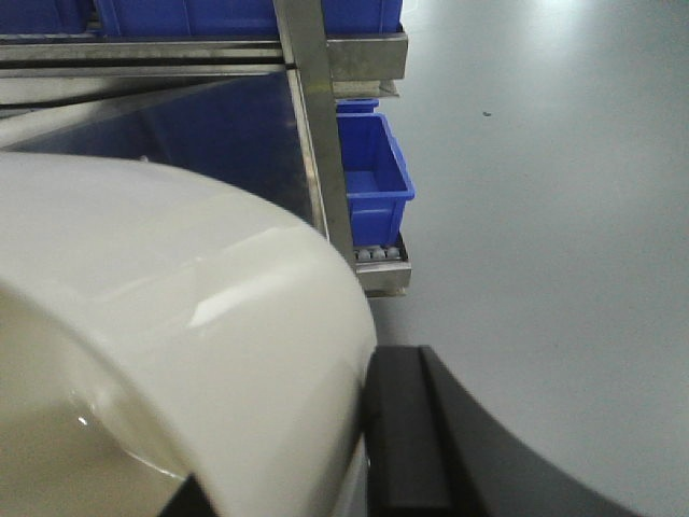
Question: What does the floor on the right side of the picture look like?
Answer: It is a plain, smooth grey floor with a slight shine.

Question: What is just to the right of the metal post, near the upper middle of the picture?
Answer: It is an open blue plastic crate.

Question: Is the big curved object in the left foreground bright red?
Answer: No, the big curved object in the left foreground is white or cream.

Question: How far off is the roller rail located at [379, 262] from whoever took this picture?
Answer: 1.22 m

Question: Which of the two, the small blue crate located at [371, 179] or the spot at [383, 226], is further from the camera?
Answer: the small blue crate located at [371, 179]

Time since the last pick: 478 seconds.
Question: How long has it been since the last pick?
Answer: It has been 478 seconds since the last pick.

